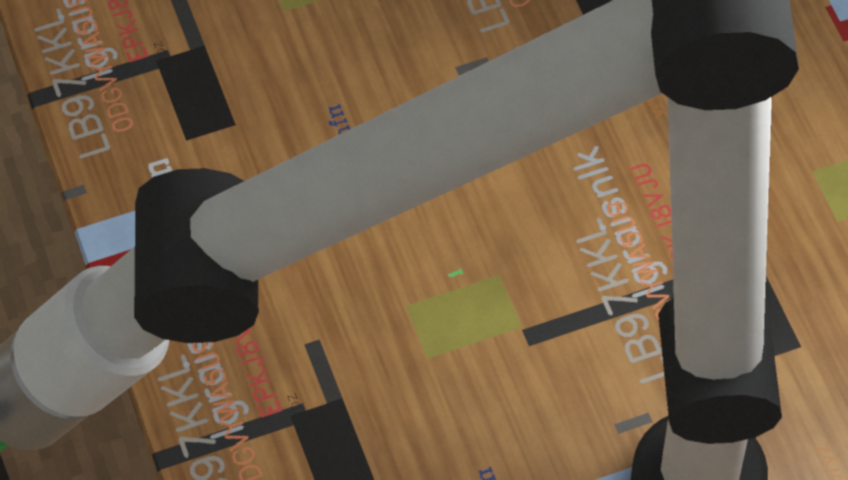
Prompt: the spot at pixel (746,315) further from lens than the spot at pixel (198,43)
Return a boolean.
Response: False

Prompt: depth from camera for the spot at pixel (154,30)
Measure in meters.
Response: About 1.66m

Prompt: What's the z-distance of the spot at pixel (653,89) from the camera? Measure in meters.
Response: About 1.08m

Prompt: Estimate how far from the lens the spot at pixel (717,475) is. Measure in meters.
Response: About 1.42m

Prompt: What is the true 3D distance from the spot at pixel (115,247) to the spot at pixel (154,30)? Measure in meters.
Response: About 0.16m

